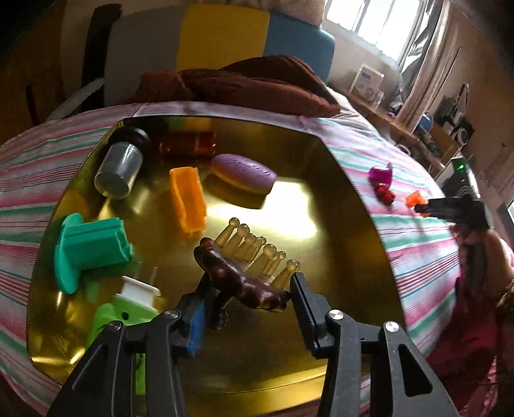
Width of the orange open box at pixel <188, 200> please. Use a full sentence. In reality, the orange open box at pixel <188, 200> is 0.029 meters wide.
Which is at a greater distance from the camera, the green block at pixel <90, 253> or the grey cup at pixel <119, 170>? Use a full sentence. Between the green block at pixel <90, 253> and the grey cup at pixel <119, 170>, the greater distance from the camera belongs to the grey cup.
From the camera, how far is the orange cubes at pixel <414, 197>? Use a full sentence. The depth of the orange cubes at pixel <414, 197> is 0.303 meters.
